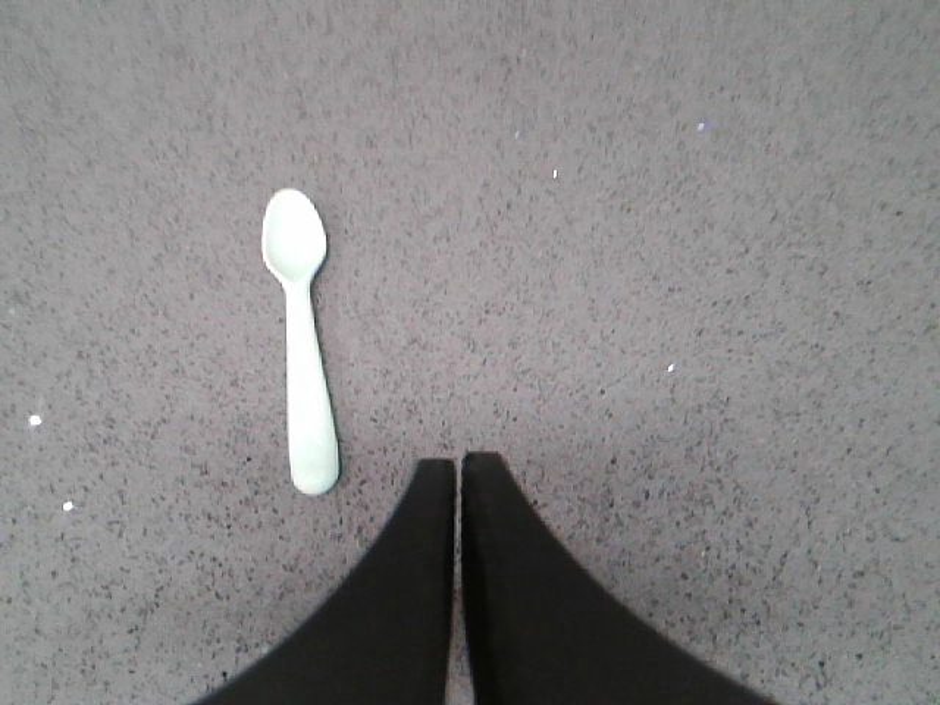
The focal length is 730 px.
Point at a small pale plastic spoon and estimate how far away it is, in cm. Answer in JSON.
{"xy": [291, 231], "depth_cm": 37.3}
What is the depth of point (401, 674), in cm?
6.2
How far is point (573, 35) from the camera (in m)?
0.437
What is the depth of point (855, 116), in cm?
40.6
